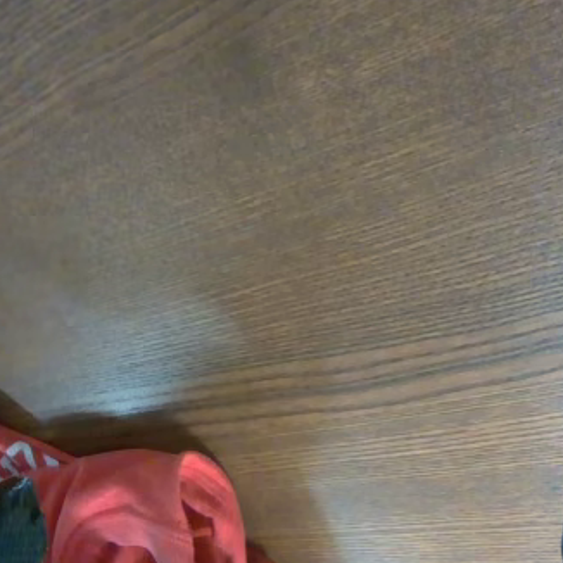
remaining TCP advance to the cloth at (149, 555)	12.8 centimeters.
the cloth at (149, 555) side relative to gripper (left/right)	Left.
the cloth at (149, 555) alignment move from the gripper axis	7.8 centimeters left, 15.7 centimeters down.
